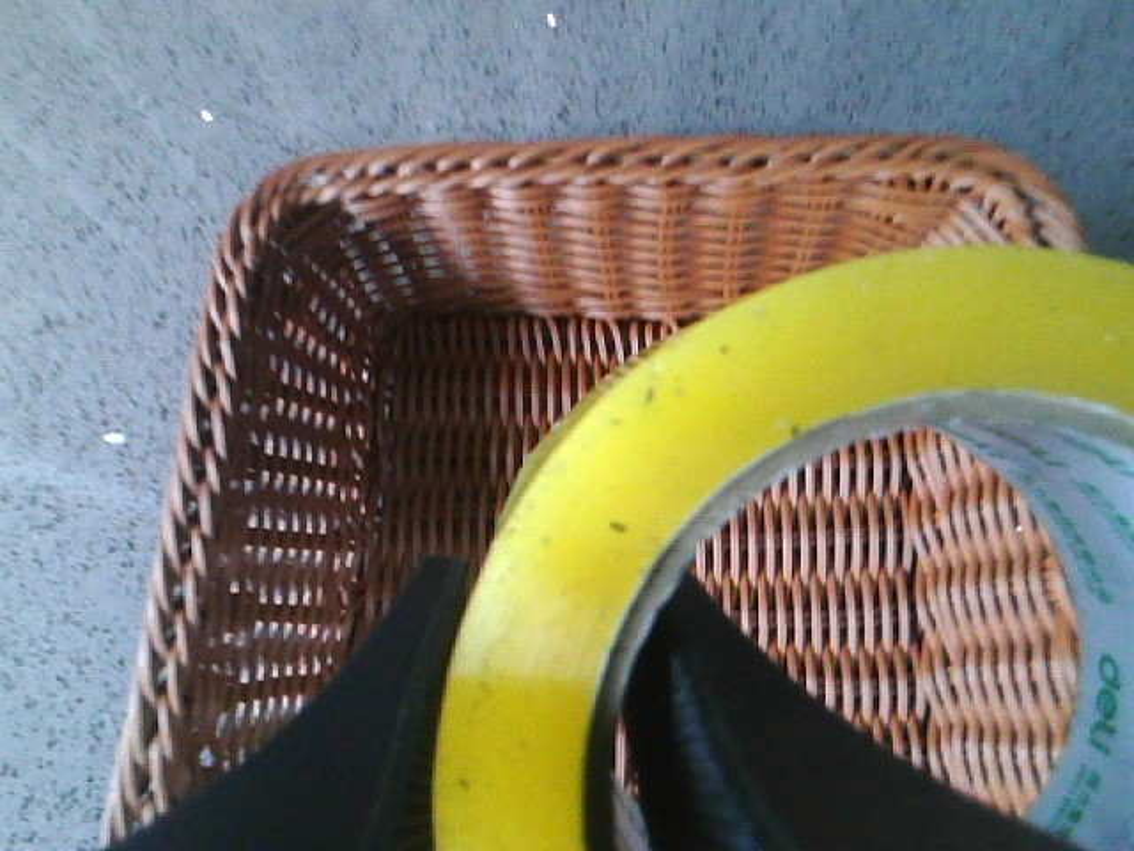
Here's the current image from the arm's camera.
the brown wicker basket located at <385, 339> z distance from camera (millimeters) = 306
